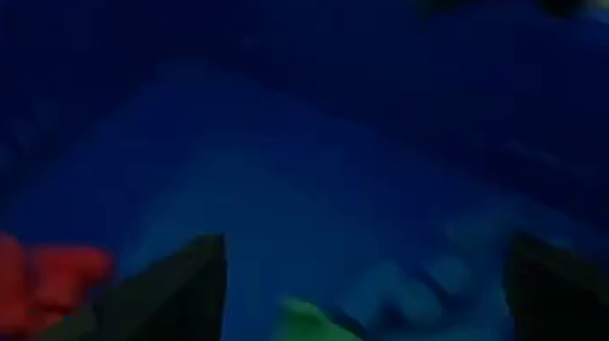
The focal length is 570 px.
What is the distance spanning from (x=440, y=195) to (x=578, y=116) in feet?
0.484

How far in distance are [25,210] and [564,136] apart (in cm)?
49.4

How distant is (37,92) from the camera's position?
21.06 inches

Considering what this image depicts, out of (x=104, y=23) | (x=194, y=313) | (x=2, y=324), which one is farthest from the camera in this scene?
(x=104, y=23)

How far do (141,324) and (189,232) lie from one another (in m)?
0.479

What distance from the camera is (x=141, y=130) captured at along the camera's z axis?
61.8 centimetres

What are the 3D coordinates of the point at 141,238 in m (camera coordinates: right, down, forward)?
(-0.151, 0.063, 0.536)

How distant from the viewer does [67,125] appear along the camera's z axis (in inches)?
22.92

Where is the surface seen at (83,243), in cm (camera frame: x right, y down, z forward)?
(-20.4, 6.8, 53.3)

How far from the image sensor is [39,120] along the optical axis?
21.64 inches

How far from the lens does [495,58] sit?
437 millimetres

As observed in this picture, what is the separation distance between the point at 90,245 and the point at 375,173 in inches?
10.89

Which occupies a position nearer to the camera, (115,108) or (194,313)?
(194,313)

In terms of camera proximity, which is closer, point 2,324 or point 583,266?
point 583,266

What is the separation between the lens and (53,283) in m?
0.477

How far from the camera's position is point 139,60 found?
63.6 cm

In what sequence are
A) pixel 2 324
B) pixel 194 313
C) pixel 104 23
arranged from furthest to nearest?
pixel 104 23
pixel 2 324
pixel 194 313

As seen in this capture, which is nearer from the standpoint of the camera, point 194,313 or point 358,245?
point 194,313

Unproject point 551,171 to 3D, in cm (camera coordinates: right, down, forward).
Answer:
(21.0, 0.1, 47.7)

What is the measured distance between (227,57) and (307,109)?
10.9 centimetres

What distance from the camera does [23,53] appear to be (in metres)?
0.506

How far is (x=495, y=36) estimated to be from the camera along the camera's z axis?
42.4 centimetres

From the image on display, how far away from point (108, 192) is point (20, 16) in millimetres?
180
